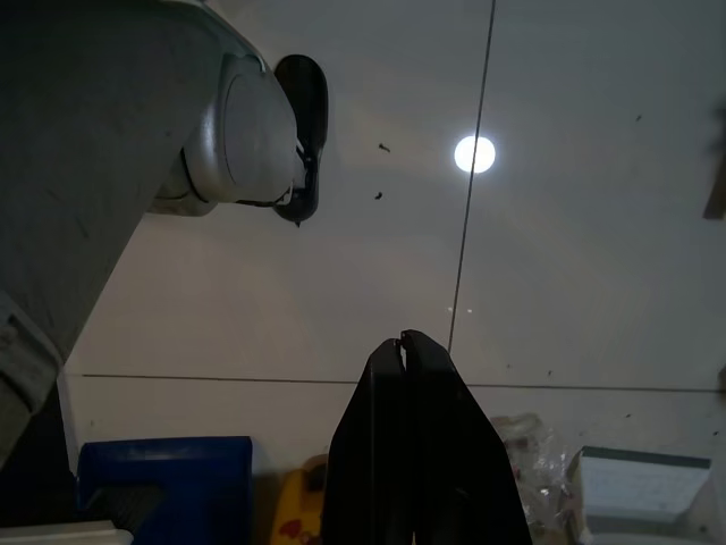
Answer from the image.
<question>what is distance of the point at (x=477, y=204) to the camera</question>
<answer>roughly 61.3 cm</answer>
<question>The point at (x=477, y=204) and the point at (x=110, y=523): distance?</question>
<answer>roughly 67.5 cm</answer>
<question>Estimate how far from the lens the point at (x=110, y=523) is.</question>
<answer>roughly 63.6 cm</answer>
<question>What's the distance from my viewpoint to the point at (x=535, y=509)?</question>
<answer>roughly 66.9 cm</answer>
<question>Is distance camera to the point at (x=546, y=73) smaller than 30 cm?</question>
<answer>nope</answer>
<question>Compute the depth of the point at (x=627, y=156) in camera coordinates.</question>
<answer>roughly 59.1 cm</answer>
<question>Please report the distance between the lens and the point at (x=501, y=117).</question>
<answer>roughly 57.7 cm</answer>
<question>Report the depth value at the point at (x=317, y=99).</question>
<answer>roughly 55.0 cm</answer>
